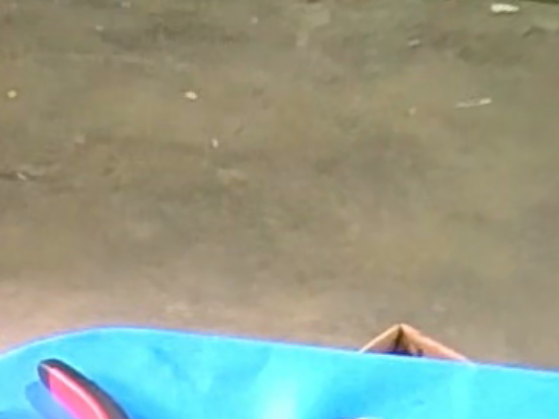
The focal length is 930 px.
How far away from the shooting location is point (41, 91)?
1753 millimetres

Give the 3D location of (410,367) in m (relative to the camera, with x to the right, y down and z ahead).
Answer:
(0.061, 0.075, 0.443)

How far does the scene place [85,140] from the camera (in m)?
1.675

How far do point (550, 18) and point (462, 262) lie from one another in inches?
37.39

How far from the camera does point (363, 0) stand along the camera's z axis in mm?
2161

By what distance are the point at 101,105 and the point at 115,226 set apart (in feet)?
1.266

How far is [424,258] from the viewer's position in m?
1.483

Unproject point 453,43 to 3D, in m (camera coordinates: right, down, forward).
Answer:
(0.351, -0.339, 2.025)

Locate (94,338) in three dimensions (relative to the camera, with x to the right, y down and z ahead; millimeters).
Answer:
(-87, 60, 427)

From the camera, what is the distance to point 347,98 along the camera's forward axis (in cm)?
188.2

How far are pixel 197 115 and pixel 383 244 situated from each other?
1.658 feet

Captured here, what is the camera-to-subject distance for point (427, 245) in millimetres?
1500

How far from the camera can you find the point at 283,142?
5.796 feet

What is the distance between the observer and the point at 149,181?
5.308 ft

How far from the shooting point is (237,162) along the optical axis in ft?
5.372

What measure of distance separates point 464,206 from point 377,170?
157 mm

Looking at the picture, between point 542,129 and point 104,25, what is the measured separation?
926mm

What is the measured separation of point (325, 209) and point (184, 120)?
14.83 inches
